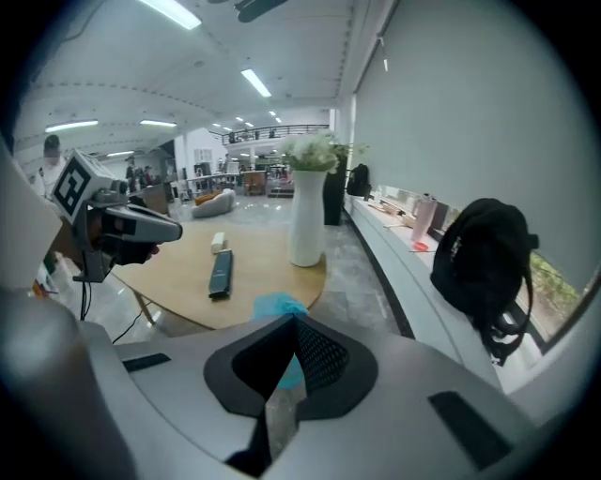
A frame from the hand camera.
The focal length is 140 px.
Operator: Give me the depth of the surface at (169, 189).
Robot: 372 centimeters.
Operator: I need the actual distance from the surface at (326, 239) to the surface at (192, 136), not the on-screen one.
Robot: 570 centimeters.
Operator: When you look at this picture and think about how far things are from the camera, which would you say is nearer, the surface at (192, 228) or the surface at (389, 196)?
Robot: The surface at (192, 228).
